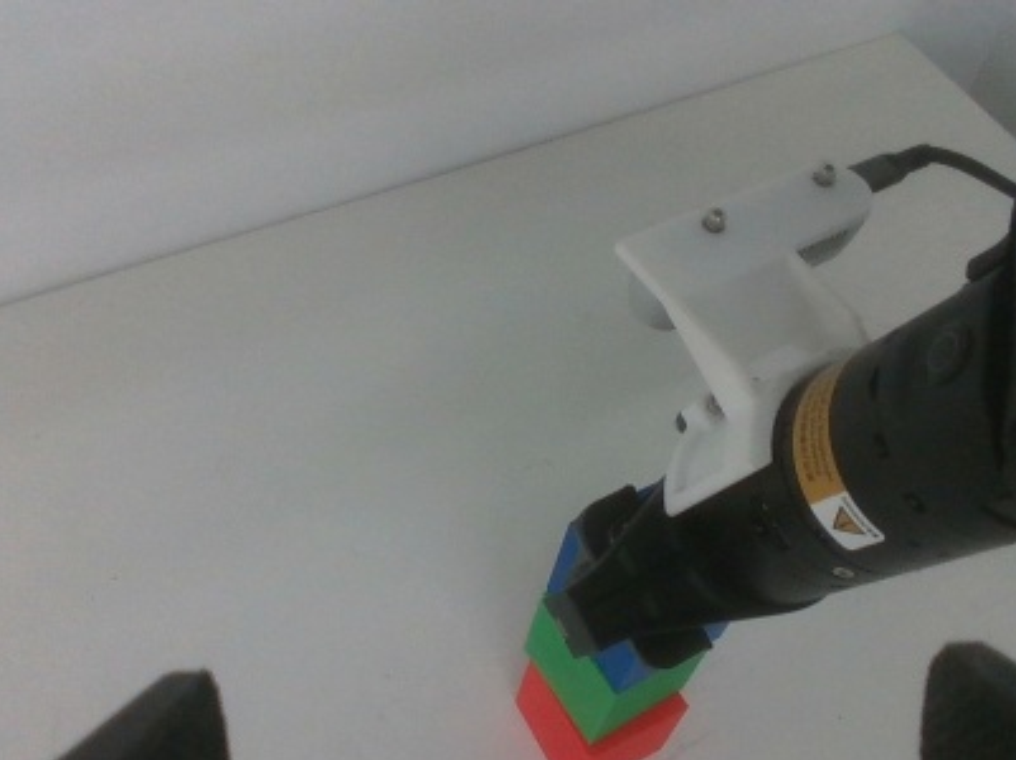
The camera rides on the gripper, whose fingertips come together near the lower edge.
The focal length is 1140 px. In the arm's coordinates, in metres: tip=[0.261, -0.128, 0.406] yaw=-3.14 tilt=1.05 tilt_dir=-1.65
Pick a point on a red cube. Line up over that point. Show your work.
Red cube: at (578, 758)
Where the gripper would land: below the picture
Offset right in the picture ≈ 0.051 m
Offset up in the picture ≈ 0.147 m
Picture right, in the arm's axes = (cos(yaw), sin(yaw)) = (cos(-3.14), sin(-3.14)) = (-1.000, -0.002)
Picture up, in the arm's axes = (-sin(yaw), cos(yaw)) = (0.002, -1.000)
Move = offset right × picture right + offset up × picture up = 0.051 × (-1.000, -0.002) + 0.147 × (0.002, -1.000) = (-0.051, -0.147) m
Goal = tip + move = (0.261, -0.128) + (-0.051, -0.147) = (0.210, -0.275) m
Length of the move = √((-0.051)² + (-0.147)²) = 0.156 m
Already lined up (within 0.02 m)? 0.156 ≥ 0.02, so no
